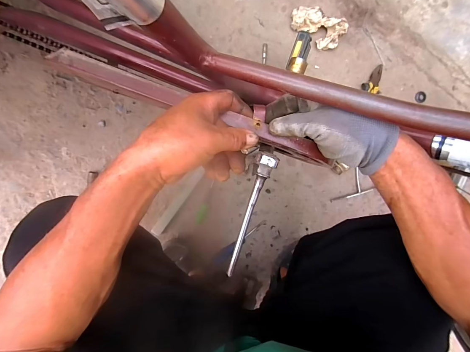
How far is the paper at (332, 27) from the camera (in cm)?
65.8
